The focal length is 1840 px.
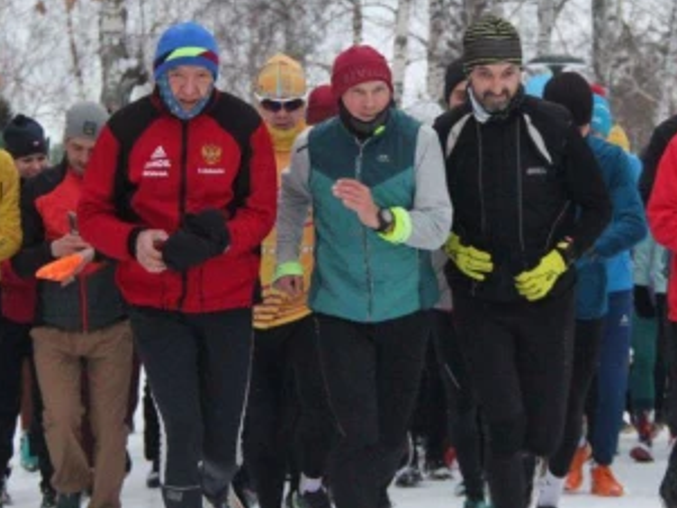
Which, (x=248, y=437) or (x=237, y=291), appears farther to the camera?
(x=248, y=437)

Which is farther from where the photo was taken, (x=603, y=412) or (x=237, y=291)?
(x=603, y=412)

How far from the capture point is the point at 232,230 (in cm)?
647

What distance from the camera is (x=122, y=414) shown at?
345 inches

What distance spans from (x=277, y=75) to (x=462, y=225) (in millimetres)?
1662

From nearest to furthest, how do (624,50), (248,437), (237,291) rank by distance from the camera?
1. (237,291)
2. (248,437)
3. (624,50)

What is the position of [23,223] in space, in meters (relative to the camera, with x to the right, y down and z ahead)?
(-1.53, -0.15, 9.04)

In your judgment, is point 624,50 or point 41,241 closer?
point 41,241

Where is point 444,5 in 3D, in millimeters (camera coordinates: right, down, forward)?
(1436, -3382, 24910)

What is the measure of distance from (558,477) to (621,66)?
2721 cm

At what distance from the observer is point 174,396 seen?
657 cm

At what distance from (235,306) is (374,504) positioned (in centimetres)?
87

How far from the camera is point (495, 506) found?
6.84m

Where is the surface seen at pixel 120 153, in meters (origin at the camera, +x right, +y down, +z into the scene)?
(-0.77, -0.36, 6.55)

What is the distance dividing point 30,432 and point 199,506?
15.1 feet

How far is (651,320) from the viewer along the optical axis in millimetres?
11357

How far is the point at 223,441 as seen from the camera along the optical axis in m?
6.73

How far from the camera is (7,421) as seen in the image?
9405 millimetres

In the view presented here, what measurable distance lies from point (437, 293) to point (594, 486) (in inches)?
126

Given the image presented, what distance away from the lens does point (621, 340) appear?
9.65 metres

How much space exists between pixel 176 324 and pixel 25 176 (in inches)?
133

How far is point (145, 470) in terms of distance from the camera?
11.2 meters

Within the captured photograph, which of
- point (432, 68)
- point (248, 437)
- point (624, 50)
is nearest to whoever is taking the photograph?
point (248, 437)
